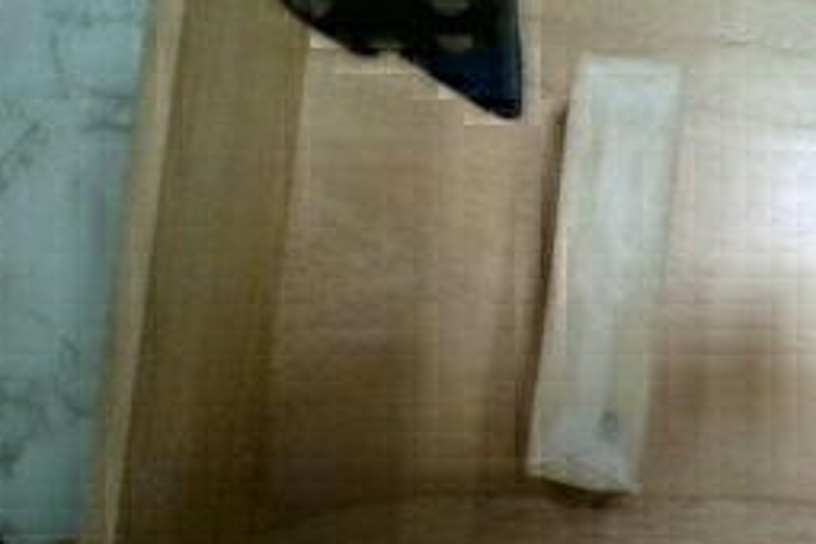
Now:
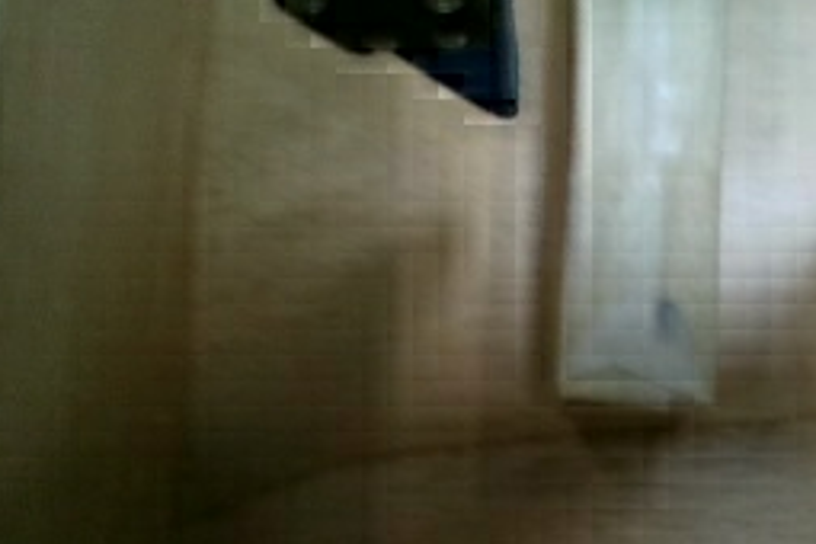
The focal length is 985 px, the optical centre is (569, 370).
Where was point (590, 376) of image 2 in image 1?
[548, 462]
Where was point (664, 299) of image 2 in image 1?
[608, 411]
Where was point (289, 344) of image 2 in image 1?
[340, 406]
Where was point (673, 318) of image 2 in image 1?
[614, 425]
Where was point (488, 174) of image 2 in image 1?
[498, 289]
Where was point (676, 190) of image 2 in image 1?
[627, 332]
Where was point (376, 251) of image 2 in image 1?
[409, 341]
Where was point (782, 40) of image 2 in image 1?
[733, 203]
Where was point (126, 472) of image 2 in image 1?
[219, 500]
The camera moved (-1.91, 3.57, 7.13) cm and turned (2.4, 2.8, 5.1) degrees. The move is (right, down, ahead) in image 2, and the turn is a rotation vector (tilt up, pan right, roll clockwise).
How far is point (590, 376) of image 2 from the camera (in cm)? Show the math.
Same point in image 1: (548, 462)
Lens distortion: small
With the camera's turn undone = (548, 462) rotated by (-2.4, -2.8, -5.1) degrees = (510, 508)
Parallax in y = 508 - 376 = 132 px
Pixels from centre = 508 - 370 = 138 px
Depth = (focal length * move down - pixels from centre * move ahead) / parallax = (985 * 3.57 - 138 * 7.13) / 132 = (3516.45 - 983.94) / 132 = 2532.51 / 132 = 19.2 cm
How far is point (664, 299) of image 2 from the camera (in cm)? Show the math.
Same point in image 1: (608, 411)
Lens distortion: small
With the camera's turn undone = (608, 411) rotated by (-2.4, -2.8, -5.1) degrees = (565, 451)
Parallax in y = 451 - 299 = 152 px
Pixels from centre = 451 - 370 = 81 px
Depth = (focal length * move down - pixels from centre * move ahead) / parallax = (985 * 3.57 - 81 * 7.13) / 152 = (3516.45 - 577.53) / 152 = 2938.92 / 152 = 19.3 cm
